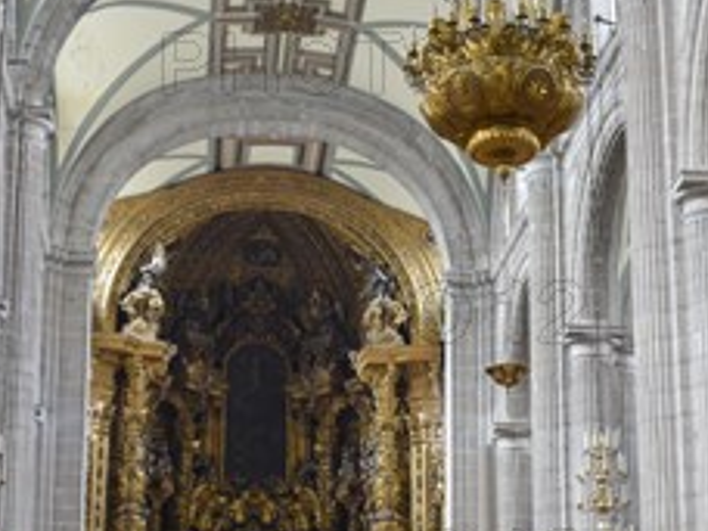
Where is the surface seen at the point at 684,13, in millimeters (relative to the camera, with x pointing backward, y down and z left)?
(-18450, -2797, -3685)

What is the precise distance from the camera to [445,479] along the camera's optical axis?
31383 mm

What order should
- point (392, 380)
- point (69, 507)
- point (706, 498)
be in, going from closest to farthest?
point (706, 498) < point (69, 507) < point (392, 380)

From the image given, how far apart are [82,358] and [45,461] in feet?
6.85

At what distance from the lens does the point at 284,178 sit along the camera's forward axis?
3351cm

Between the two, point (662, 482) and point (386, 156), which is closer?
point (662, 482)

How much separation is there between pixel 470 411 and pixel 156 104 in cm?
783

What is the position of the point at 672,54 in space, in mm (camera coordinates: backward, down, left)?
(-18643, -2376, -3588)

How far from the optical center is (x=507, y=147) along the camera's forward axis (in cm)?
1312

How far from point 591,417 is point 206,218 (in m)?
13.9

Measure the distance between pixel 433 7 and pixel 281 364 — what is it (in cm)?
1203

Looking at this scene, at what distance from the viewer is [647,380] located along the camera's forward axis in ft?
59.0

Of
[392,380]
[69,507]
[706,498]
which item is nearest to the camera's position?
[706,498]

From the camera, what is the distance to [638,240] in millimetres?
18564

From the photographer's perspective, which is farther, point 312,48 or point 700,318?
point 312,48

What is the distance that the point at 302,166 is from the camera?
33.4 meters

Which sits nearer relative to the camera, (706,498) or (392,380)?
(706,498)

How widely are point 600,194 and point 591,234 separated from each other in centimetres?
60

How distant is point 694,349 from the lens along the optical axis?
17297 millimetres

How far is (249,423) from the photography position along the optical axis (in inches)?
1444

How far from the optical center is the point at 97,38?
1097 inches

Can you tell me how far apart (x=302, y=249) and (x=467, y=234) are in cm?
732

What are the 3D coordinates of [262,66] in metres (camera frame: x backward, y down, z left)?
(-29.93, -3.51, 1.61)
